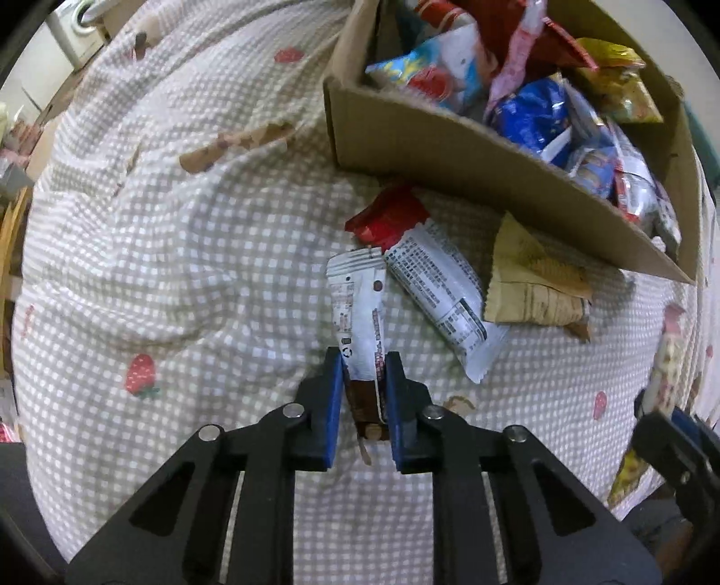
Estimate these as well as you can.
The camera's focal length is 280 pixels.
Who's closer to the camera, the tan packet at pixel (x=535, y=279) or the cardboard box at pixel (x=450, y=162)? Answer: The cardboard box
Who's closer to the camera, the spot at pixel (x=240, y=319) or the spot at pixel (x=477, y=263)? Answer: The spot at pixel (x=240, y=319)
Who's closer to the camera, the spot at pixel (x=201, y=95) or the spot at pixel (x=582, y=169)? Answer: The spot at pixel (x=582, y=169)
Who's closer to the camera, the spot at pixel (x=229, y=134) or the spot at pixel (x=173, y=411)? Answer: The spot at pixel (x=173, y=411)
